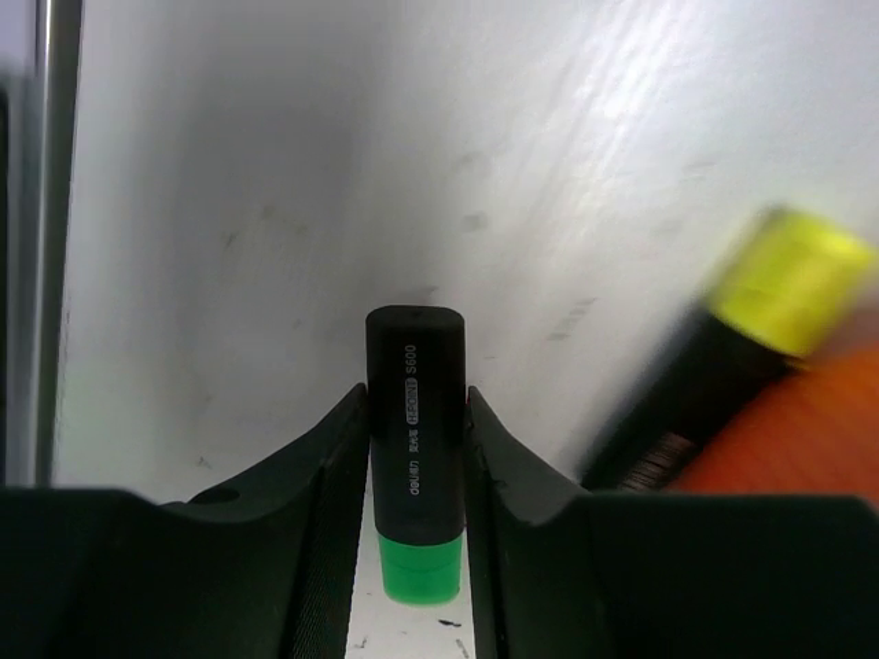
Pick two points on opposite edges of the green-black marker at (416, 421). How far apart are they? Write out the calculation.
Physical span ≈ 8.2 cm
Endpoints: (416, 306), (416, 603)
Span in pixels = 603 − 306 = 297 px
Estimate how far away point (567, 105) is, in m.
0.131
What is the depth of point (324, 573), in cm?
8.2
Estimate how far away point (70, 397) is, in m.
0.174
